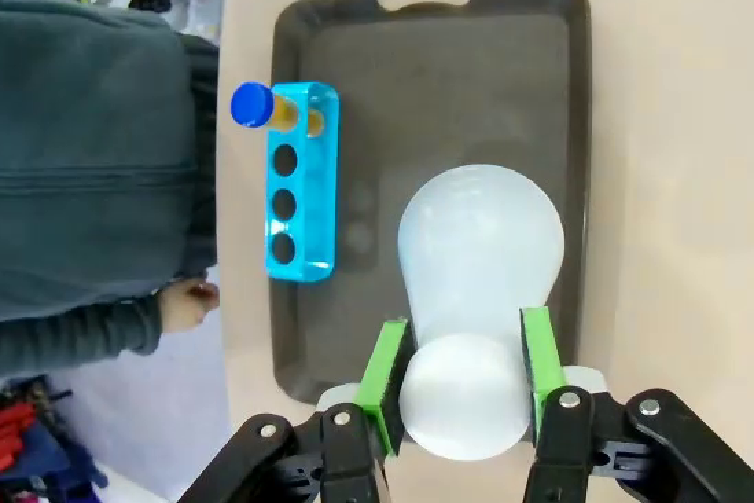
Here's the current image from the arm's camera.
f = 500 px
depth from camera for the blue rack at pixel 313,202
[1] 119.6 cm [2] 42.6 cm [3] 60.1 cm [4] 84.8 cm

2

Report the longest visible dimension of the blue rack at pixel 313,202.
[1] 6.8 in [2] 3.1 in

1

